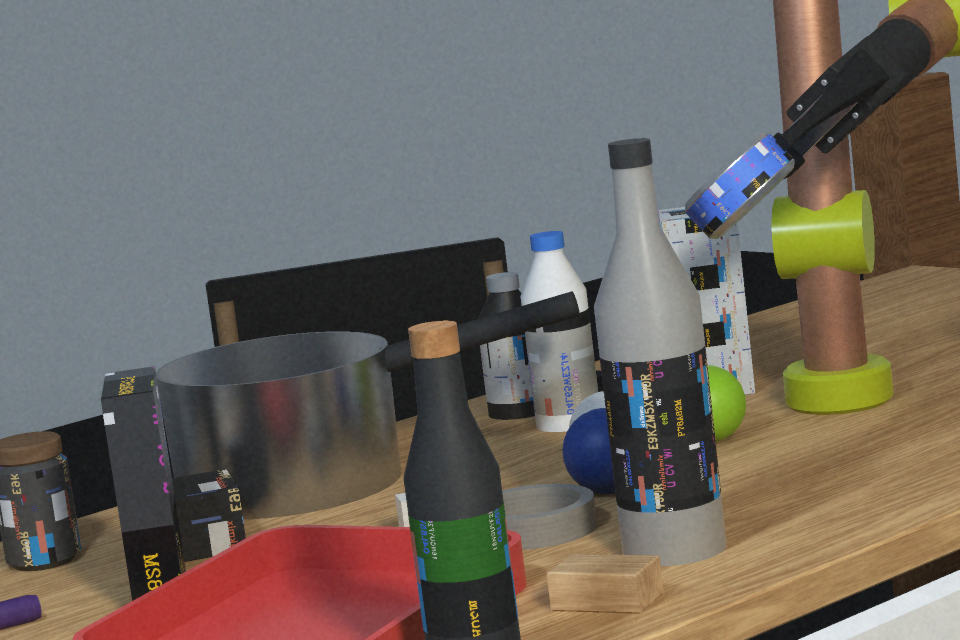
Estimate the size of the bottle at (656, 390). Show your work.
True span ≈ 30.5 cm
Endpoints: (628, 139), (676, 564)
Span in the image = √((676 - 628)² + (564 - 139)²) = 428 px
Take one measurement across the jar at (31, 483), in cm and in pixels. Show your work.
True span ≈ 11.0 cm
Endpoints: (23, 433), (45, 569)
Span in the image = √((45 - 23)² + (569 - 433)²) = 138 px
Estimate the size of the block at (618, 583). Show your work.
True span ≈ 7.8 cm
Endpoints: (548, 582), (662, 584)
Span in the image = √((662 - 548)² + (584 - 582)²) = 114 px
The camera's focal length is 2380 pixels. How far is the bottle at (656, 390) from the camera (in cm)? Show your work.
Distance = focal length × true span / span in the image = 2380 × 30.5 / 428 = 169.6 cm
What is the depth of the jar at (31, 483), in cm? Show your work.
Distance = focal length × true span / span in the image = 2380 × 11.0 / 138 = 189.7 cm
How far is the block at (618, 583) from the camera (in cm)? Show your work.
Distance = focal length × true span / span in the image = 2380 × 7.8 / 114 = 162.8 cm
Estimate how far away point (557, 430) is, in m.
2.137
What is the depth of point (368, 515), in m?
1.935
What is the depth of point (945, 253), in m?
3.282
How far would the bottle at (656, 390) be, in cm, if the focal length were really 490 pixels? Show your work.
Distance = focal length × true span / span in the image = 490 × 30.5 / 428 = 34.9 cm
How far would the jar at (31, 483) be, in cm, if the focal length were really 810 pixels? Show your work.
Distance = focal length × true span / span in the image = 810 × 11.0 / 138 = 64.6 cm
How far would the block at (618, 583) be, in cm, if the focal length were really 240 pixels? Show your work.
Distance = focal length × true span / span in the image = 240 × 7.8 / 114 = 16.4 cm
